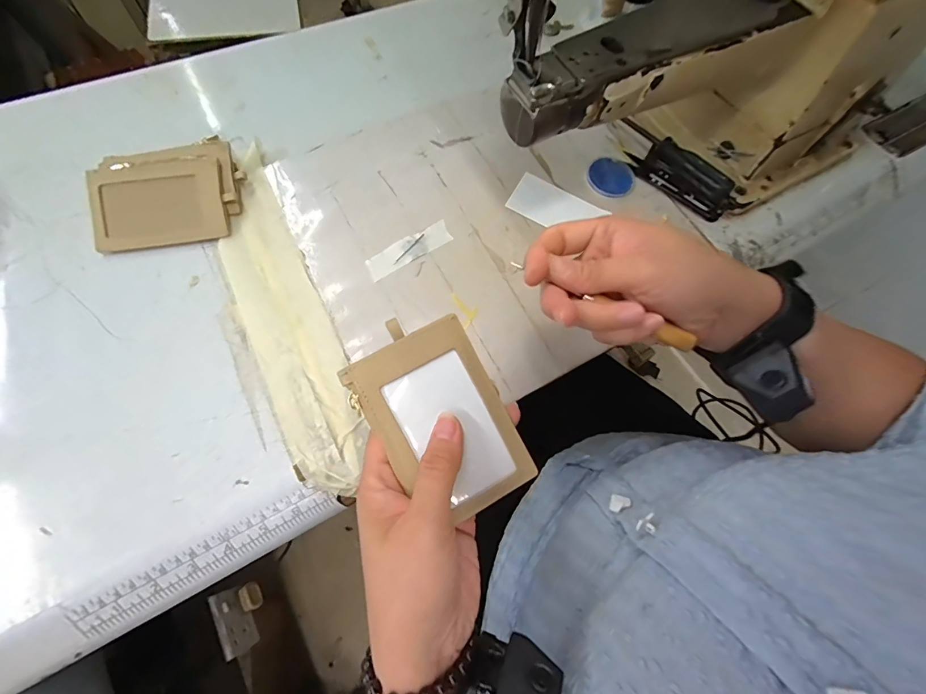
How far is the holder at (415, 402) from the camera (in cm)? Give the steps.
Edges: (389, 320), (492, 502)
Physical size ~ 12.0 cm
Size in the image = sqrt((492 - 389)**2 + (502 - 320)**2) = 209 px
Focal length ~ 400 px
Distance from the camera = focal length * physical size / size in the image = 400 * 12.0 / 209 = 23.0 cm
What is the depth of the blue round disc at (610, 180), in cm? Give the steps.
Edges: (587, 177), (634, 177)
Physical size ~ 5.0 cm
Size in the image = 634 - 587 = 47 px
Distance from the camera = focal length * physical size / size in the image = 400 * 5.0 / 47 = 42.6 cm
